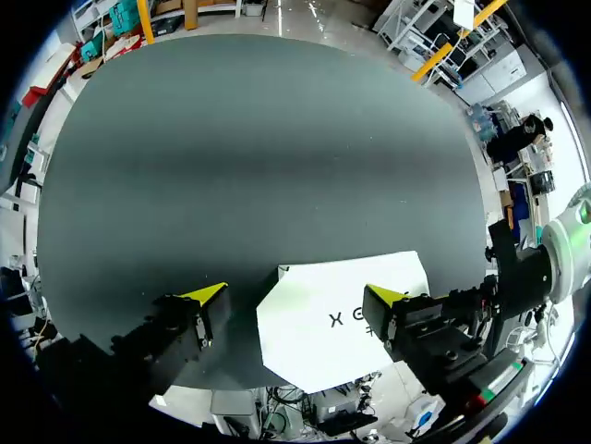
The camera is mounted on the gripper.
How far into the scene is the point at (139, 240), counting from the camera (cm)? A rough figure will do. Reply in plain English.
Roughly 19 cm from the viewpoint.
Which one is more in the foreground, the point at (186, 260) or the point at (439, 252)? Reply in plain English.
Should be the point at (186, 260).
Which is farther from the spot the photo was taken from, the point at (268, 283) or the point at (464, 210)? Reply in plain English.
The point at (464, 210), by depth.
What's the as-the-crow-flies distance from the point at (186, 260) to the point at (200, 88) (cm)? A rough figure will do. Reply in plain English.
Straight line: 27 cm.
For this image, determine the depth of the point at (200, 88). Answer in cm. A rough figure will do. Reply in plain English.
Looks like 25 cm.
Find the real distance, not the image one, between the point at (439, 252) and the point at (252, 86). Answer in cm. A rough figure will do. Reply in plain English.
47 cm or so.
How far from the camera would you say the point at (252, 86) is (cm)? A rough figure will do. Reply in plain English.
The depth is 27 cm.
